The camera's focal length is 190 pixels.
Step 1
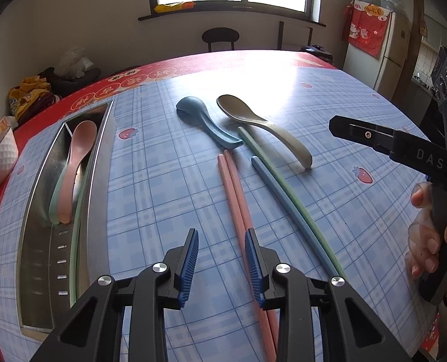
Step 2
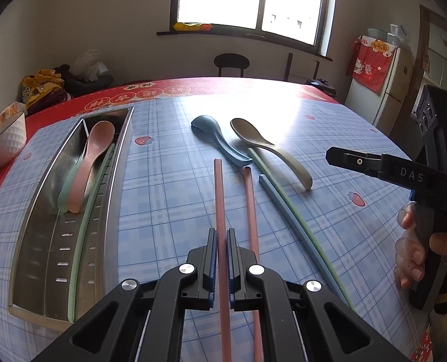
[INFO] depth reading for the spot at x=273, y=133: 29.6 centimeters
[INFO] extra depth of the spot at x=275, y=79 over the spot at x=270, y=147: 112.6 centimeters
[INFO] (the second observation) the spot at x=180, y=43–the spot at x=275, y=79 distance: 81.9 centimeters
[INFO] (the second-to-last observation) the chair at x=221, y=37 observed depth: 95.5 centimeters
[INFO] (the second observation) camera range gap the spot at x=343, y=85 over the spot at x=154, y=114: 122.9 centimeters
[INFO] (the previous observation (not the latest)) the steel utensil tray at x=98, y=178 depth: 14.2 centimeters
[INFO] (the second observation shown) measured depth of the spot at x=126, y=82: 100.1 centimeters
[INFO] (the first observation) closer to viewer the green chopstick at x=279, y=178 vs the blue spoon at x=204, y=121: the green chopstick
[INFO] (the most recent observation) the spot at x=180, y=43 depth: 95.7 centimeters
